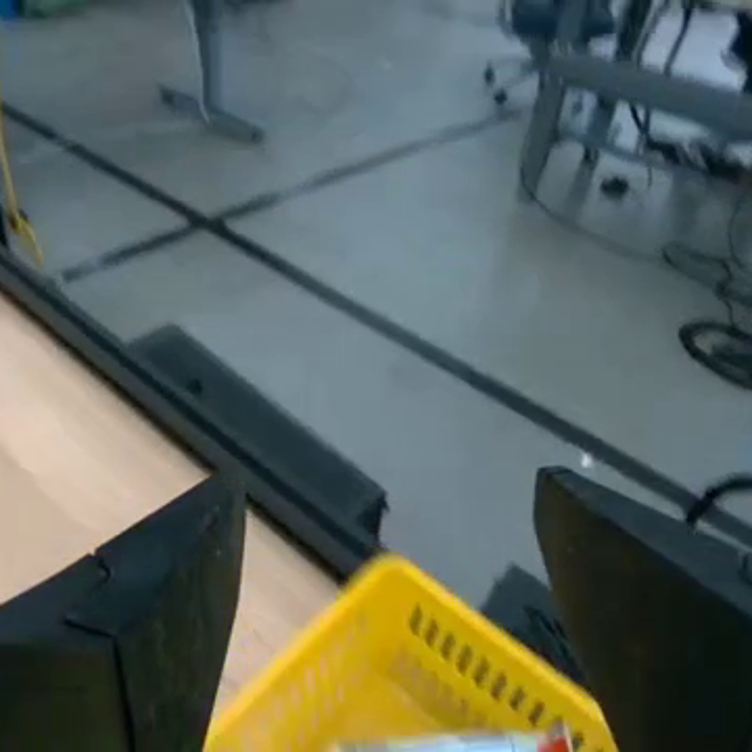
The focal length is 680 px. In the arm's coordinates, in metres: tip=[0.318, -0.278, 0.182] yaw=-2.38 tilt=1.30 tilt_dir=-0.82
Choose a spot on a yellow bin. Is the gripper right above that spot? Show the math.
Yellow bin: pixel (448, 659)
Going straight down, the gripper lands: below the image
Error right in the image ≈ 0.041 m
Error up in the image ≈ 0.056 m
Image right, in the arm's axes = (cos(yaw), sin(yaw)) = (cos(-2.38), sin(-2.38)) = (-0.724, -0.690)
Image up, in the arm's axes = (-sin(yaw), cos(yaw)) = (0.690, -0.724)
Move = error right × image right + error up × image up = 0.041 × (-0.724, -0.690) + 0.056 × (0.690, -0.724) = (0.009, -0.069) m
New position = tip + move = (0.318, -0.278) + (0.009, -0.069) = (0.327, -0.347) m
Distance to move = √(0.009² + (-0.069)²) = 0.070 m
Lined up (within 0.02 m)? 0.070 ≥ 0.02, so no
